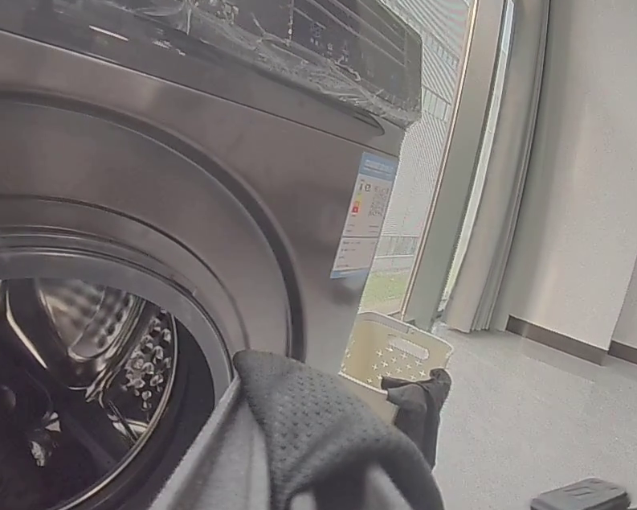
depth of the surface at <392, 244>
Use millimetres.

1828

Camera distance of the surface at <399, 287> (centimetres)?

201.3

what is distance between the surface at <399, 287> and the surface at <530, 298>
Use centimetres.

77.0

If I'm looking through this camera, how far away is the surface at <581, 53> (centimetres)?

191.4

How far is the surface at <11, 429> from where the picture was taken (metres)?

0.451

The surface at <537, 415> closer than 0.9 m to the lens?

Nope.

